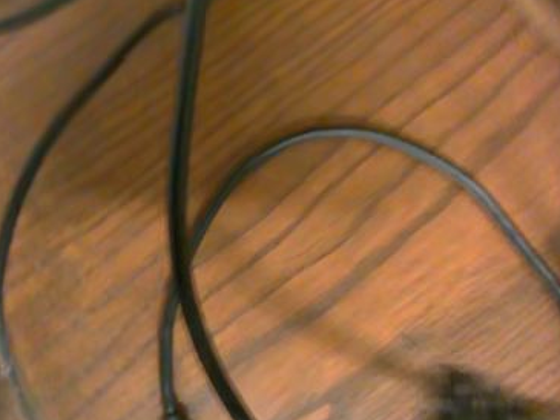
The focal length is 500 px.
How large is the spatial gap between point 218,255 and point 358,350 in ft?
0.207

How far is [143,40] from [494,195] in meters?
0.150

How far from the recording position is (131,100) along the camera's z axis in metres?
0.187

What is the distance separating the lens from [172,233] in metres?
0.183

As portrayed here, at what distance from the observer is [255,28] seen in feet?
0.659

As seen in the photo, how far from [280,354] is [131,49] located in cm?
13.0

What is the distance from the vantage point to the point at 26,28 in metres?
0.184

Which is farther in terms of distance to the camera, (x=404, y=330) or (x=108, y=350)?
(x=404, y=330)

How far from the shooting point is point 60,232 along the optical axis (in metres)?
0.175

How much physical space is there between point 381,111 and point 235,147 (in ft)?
0.195

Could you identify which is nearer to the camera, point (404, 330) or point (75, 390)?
point (75, 390)

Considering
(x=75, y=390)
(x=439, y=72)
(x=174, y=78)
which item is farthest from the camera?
(x=439, y=72)

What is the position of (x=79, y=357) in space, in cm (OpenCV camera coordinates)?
(-7.3, 5.4, 17.0)

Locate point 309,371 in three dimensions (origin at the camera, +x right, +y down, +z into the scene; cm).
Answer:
(1.0, 6.0, 18.5)

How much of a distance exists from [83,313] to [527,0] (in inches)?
8.47

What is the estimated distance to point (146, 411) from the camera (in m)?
0.172

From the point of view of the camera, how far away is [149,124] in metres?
0.187

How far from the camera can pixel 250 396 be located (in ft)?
0.590

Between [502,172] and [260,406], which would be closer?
[260,406]

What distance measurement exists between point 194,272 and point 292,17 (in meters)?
0.108

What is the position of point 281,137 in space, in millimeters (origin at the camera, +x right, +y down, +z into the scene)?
(0, -28, 196)

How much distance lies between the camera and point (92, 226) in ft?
0.584

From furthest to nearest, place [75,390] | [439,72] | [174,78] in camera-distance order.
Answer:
[439,72] > [174,78] > [75,390]
